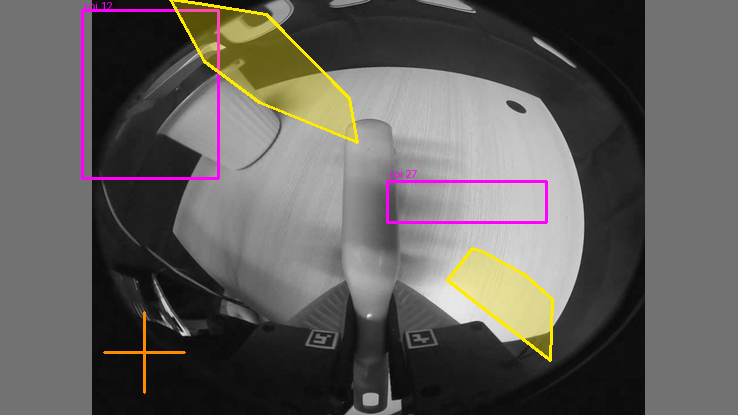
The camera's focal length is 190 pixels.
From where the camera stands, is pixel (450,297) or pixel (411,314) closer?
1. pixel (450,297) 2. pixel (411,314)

2. pixel (411,314)

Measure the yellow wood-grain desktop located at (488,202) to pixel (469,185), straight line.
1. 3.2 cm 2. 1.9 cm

1. 3.2 cm

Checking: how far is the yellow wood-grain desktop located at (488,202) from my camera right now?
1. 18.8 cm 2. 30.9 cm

1. 18.8 cm

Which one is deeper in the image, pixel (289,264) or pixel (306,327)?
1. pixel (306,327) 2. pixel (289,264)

2. pixel (289,264)

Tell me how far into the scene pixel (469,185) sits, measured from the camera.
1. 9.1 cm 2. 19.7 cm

2. 19.7 cm

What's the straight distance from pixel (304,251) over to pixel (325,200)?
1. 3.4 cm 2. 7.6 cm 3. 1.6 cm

2. 7.6 cm

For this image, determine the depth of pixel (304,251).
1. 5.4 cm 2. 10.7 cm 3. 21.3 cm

3. 21.3 cm

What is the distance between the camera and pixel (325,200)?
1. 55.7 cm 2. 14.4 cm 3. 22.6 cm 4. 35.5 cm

3. 22.6 cm

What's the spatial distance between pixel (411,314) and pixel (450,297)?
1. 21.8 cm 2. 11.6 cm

2. 11.6 cm

